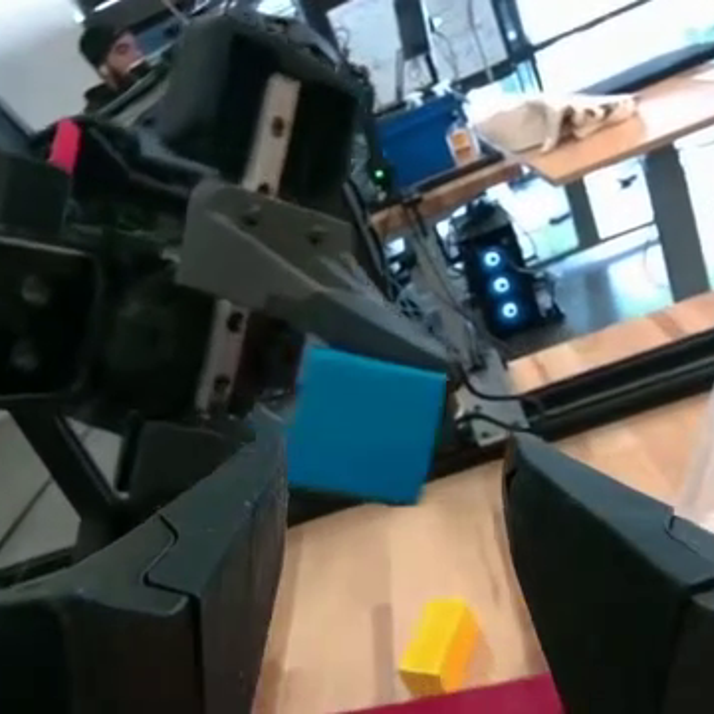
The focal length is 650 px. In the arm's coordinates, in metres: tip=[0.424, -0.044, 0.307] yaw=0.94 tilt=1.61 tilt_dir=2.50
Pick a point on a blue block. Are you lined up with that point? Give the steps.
Blue block: pixel (371, 403)
Where the gripper would land if lowered straight down: below the image
Error right in the image ≈ -0.006 m
Error up in the image ≈ 0.032 m
Image right, in the arm's axes = (cos(yaw), sin(yaw)) = (cos(0.94), sin(0.94)) = (0.590, 0.808)
Image up, in the arm's axes = (-sin(yaw), cos(yaw)) = (-0.808, 0.590)
Move = error right × image right + error up × image up = -0.006 × (0.590, 0.808) + 0.032 × (-0.808, 0.590) = (-0.029, 0.014) m
Goal = tip + move = (0.424, -0.044) + (-0.029, 0.014) = (0.395, -0.030) m
Length of the move = √((-0.029)² + 0.014²) = 0.032 m
Lined up (within 0.02 m)? 0.032 ≥ 0.02, so no
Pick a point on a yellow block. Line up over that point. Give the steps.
Yellow block: pixel (445, 635)
Where the gripper would land if lowered straight down: below the image
Error right in the image ≈ -0.046 m
Error up in the image ≈ 0.253 m
Image right, in the arm's axes = (cos(yaw), sin(yaw)) = (cos(0.94), sin(0.94)) = (0.590, 0.808)
Image up, in the arm's axes = (-sin(yaw), cos(yaw)) = (-0.808, 0.590)
Move = error right × image right + error up × image up = -0.046 × (0.590, 0.808) + 0.253 × (-0.808, 0.590) = (-0.232, 0.112) m
Goal = tip + move = (0.424, -0.044) + (-0.232, 0.112) = (0.192, 0.068) m
Length of the move = √((-0.232)² + 0.112²) = 0.258 m
Lined up before the move (within 0.02 m)? 0.258 ≥ 0.02, so no
